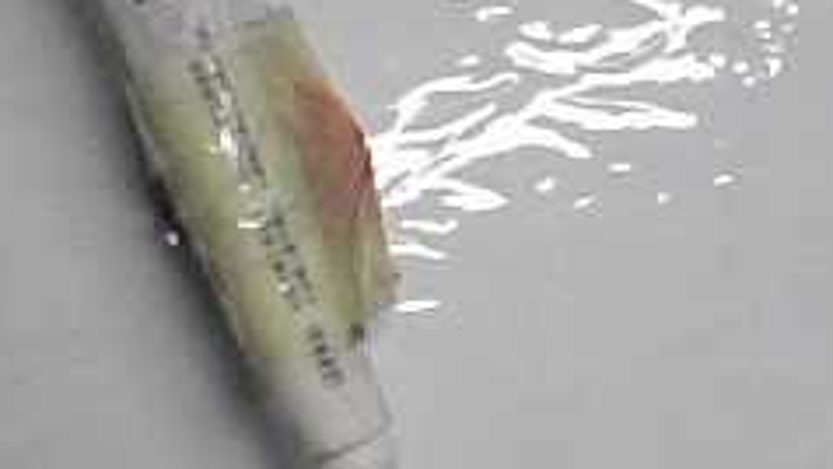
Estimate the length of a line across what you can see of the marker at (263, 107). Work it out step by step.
Actual size ≈ 2.8 cm
Opposite edges: (152, 163), (325, 77)
Size in pixels = sqrt((325 - 152)^2 + (163 - 77)^2) = 193 px
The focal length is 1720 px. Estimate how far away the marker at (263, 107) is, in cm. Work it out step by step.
Distance = focal length * actual size / size in pixels = 1720 * 2.8 / 193 = 25.0 cm
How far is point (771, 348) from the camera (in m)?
0.287
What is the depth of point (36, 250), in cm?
24.6
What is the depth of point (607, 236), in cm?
27.3
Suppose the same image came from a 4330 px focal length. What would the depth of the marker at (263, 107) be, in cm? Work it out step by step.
Distance = focal length * actual size / size in pixels = 4330 * 2.8 / 193 = 62.8 cm
